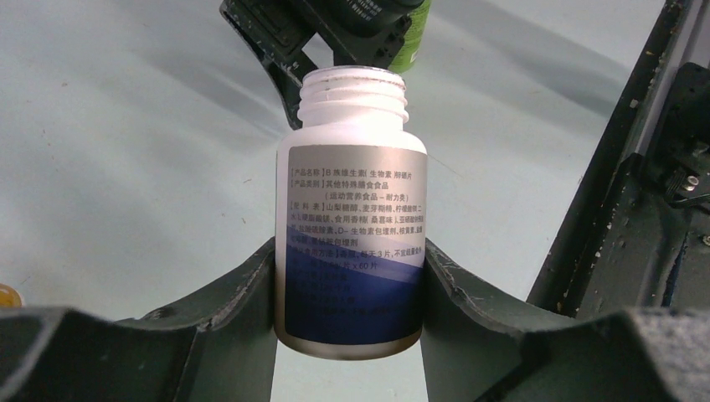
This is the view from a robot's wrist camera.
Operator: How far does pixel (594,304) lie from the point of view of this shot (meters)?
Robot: 0.280 meters
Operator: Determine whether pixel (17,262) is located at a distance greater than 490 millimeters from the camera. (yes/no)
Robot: no
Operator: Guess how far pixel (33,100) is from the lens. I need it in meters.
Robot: 0.328 meters
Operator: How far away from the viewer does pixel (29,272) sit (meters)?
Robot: 0.258 meters
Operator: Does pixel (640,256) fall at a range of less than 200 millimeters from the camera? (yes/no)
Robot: no
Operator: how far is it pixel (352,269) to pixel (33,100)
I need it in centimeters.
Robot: 39.1 centimeters
